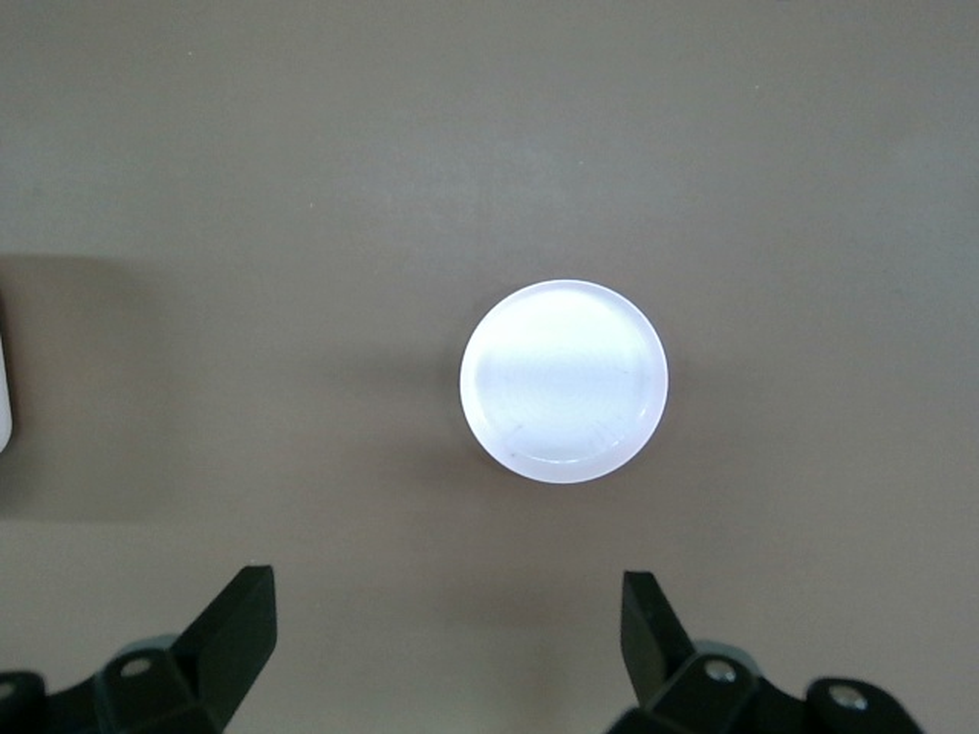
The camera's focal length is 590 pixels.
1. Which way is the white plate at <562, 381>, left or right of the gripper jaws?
Pretty sure it's right.
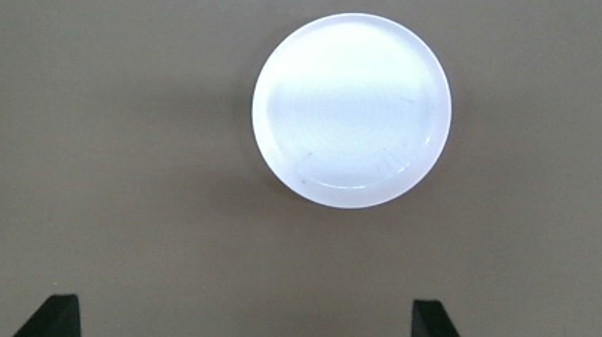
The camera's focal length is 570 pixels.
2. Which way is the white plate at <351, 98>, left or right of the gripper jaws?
Pretty sure it's right.
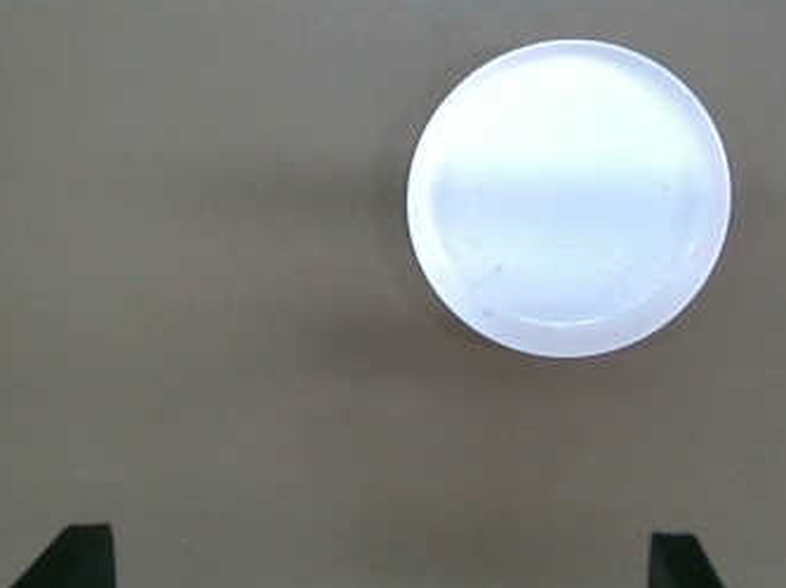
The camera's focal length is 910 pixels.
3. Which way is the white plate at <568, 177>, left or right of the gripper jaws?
Pretty sure it's right.
